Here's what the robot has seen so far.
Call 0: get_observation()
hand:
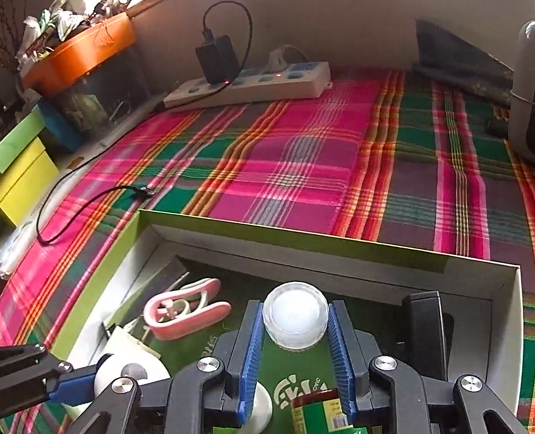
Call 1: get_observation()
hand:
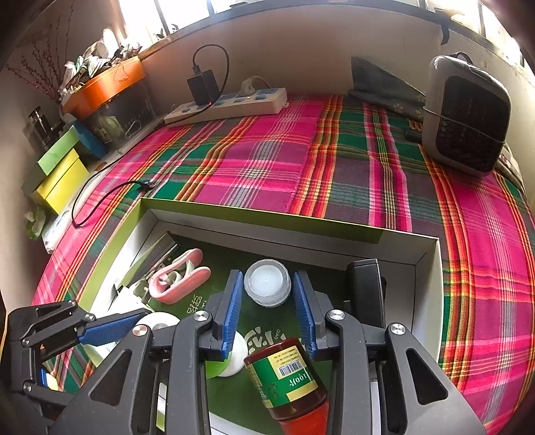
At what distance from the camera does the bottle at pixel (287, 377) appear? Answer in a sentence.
It's roughly 7.2 cm from the lens.
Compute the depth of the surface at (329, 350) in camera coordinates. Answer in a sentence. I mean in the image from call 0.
Its depth is about 13.1 cm.
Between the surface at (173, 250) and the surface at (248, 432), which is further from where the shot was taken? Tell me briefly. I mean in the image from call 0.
Farther: the surface at (173, 250)
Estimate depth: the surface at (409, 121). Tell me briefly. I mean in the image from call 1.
Estimated at 23.3 cm.
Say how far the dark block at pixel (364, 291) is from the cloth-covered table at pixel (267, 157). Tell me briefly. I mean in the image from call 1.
Best guess: 17.6 cm.
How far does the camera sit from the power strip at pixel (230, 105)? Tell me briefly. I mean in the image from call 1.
30.7 cm from the camera.
